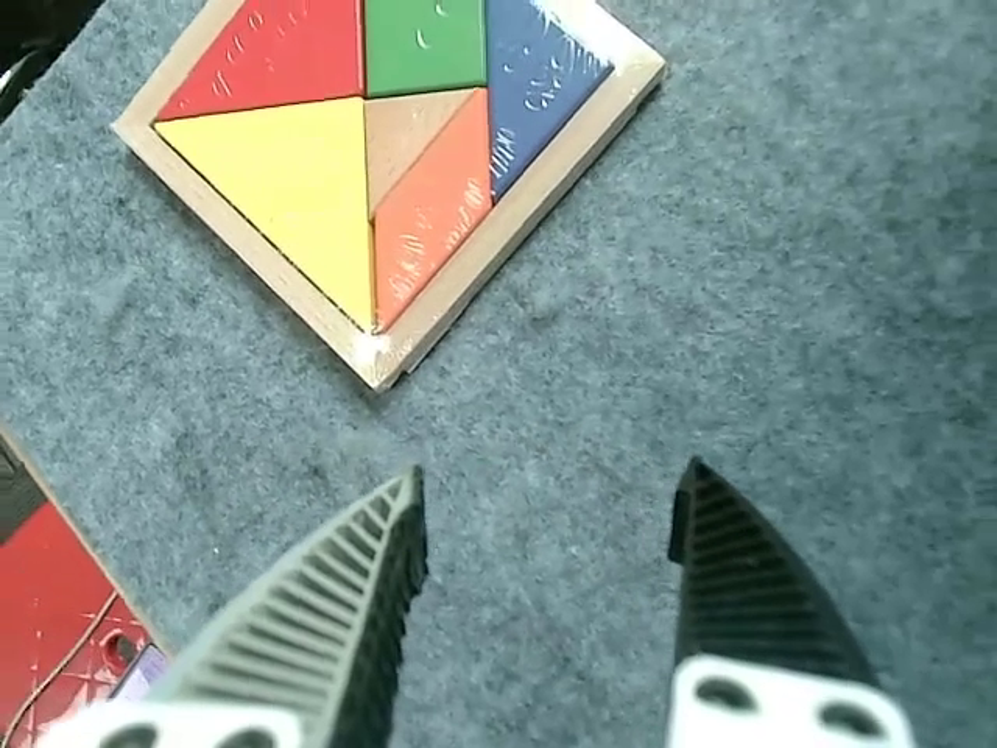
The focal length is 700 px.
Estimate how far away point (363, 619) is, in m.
0.09
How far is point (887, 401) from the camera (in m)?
0.20
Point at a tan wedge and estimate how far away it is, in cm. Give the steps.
Position in the image: (413, 134)
Edge pixels: (365, 104), (421, 151)
Size in the image = sqrt((421 - 365)**2 + (151 - 104)**2) = 73 px
Real size ~ 2.4 cm
Distance = focal length * real size / size in the image = 700 * 2.4 / 73 = 23.0 cm
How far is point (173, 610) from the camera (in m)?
0.23
